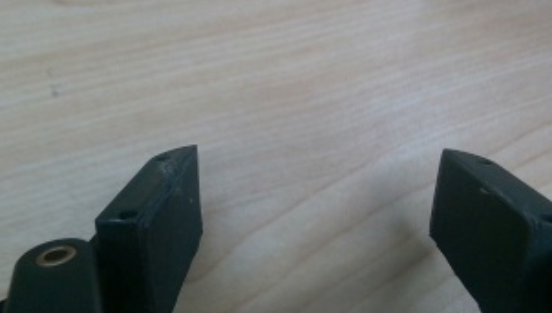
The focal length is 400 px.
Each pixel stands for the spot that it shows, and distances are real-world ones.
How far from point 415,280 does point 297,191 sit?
0.040 meters

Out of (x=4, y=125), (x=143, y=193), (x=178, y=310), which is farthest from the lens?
(x=4, y=125)

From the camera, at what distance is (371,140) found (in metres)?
0.122

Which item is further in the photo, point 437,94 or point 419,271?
point 437,94

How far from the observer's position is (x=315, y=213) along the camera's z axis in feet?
0.365

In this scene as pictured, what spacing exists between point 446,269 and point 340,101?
2.31 inches

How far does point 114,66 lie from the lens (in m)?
0.132

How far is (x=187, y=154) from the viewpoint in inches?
3.45

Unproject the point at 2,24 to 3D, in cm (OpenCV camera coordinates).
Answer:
(-9.5, -4.6, 13.9)

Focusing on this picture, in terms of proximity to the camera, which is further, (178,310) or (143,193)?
(178,310)

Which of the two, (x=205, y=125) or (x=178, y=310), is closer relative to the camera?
(x=178, y=310)

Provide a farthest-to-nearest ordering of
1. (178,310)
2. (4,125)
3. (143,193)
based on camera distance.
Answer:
(4,125) > (178,310) > (143,193)

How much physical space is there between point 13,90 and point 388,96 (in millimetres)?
120

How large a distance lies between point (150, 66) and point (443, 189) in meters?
0.097

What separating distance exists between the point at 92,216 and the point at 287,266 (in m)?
0.055

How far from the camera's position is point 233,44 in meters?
0.137

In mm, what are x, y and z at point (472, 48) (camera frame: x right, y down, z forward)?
(69, -38, 139)

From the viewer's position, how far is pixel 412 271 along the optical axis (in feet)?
0.344

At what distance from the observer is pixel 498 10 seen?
147mm

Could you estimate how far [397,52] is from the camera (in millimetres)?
137

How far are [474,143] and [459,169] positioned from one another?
4.6 centimetres

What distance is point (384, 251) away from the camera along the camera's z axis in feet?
0.351

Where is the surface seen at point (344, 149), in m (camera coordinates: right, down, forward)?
(0.021, -0.002, 0.120)
